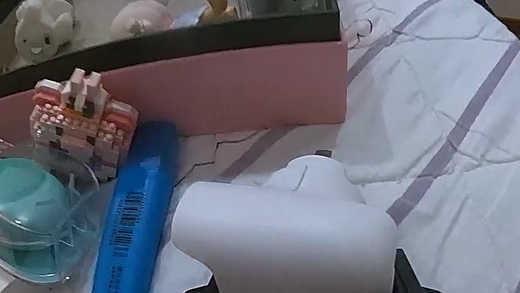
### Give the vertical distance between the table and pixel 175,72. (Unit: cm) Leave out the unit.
3.6

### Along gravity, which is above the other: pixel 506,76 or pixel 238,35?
pixel 238,35

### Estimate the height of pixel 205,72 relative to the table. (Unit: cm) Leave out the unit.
3.4

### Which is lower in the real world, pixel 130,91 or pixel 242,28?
pixel 130,91

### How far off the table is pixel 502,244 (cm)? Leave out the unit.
0.0

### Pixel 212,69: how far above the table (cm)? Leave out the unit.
3.5

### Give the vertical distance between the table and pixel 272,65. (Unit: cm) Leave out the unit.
3.3

